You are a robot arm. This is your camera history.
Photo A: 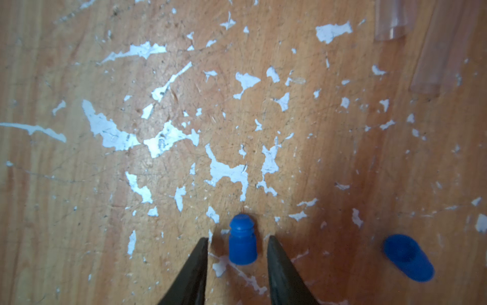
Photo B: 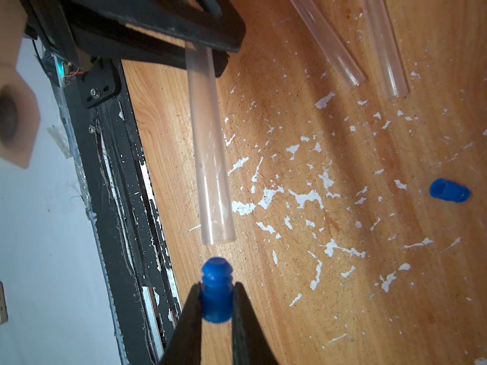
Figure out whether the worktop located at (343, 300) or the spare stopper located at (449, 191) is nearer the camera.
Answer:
spare stopper
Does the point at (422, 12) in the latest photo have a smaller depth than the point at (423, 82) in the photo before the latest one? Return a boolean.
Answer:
False
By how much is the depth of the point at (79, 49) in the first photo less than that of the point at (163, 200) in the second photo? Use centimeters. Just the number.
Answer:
17.0
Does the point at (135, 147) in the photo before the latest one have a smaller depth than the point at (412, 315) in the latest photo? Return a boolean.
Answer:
True
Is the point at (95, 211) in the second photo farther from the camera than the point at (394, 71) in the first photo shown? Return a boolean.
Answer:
True
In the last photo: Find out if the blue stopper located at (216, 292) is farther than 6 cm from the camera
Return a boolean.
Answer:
True
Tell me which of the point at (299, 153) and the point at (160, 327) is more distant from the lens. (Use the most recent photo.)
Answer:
point at (160, 327)
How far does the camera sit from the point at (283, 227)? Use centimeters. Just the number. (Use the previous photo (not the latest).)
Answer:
10.4
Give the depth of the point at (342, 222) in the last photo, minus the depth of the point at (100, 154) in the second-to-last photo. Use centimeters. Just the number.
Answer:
12.3
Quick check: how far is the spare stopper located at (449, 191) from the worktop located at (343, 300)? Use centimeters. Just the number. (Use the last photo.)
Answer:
13.1
